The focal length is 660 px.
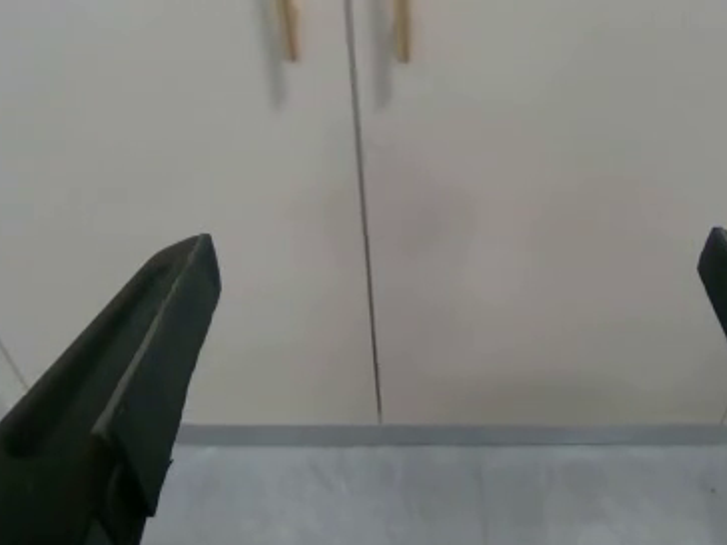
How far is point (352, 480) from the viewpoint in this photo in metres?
0.819

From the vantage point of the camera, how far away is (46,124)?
532mm

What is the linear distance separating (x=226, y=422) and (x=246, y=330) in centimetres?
14.8

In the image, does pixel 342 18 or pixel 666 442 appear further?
pixel 666 442

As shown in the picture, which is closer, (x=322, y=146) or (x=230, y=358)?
(x=322, y=146)

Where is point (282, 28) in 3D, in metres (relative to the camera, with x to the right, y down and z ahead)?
(-0.055, -0.166, 0.451)

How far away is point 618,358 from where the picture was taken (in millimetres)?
667

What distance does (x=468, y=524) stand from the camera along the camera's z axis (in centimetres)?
76.0

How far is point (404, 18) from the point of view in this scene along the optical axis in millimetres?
442

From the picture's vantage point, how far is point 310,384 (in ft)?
2.338

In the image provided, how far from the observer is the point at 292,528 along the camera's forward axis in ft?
2.543

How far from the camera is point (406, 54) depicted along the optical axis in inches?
18.05

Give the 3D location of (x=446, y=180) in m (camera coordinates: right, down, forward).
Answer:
(0.069, -0.077, 0.544)

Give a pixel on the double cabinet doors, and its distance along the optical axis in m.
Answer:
[378,156], 0.534 m

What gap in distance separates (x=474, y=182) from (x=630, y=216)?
0.472ft

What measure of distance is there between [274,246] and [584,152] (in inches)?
11.03

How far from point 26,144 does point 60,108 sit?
4.9cm
